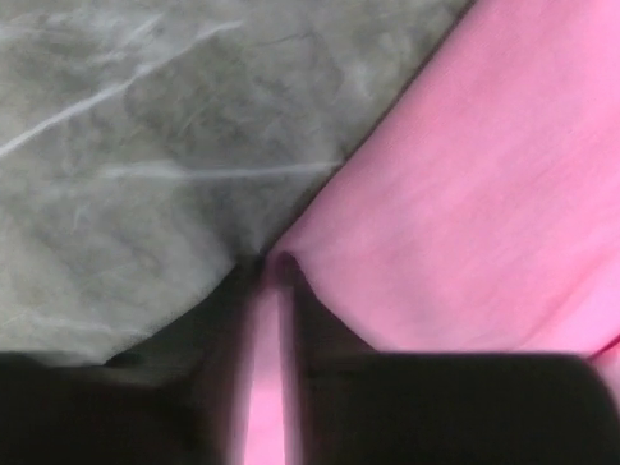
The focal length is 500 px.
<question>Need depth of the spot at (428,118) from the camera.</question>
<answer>0.126 metres</answer>
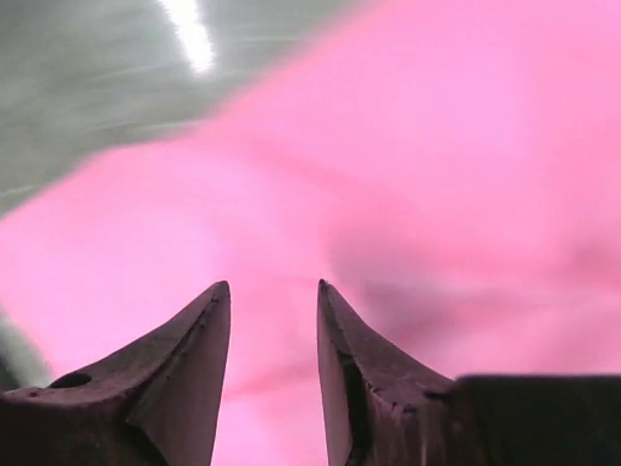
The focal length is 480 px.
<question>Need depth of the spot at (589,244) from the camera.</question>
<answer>0.234 metres</answer>
